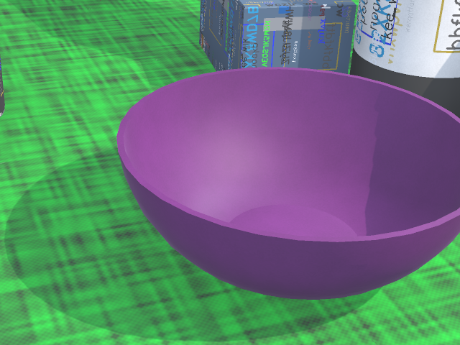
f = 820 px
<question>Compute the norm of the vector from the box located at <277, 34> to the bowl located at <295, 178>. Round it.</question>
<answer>about 5 in</answer>
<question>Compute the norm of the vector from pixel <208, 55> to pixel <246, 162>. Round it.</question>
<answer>about 7 in</answer>
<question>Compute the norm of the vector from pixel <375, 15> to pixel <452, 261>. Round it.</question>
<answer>about 7 in</answer>
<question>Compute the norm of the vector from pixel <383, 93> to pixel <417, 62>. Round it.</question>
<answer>about 3 in</answer>
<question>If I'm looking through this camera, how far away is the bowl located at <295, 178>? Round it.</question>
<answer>about 17 in</answer>
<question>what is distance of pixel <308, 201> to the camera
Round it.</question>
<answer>about 17 in</answer>
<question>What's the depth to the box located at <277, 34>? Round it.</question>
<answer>about 20 in</answer>
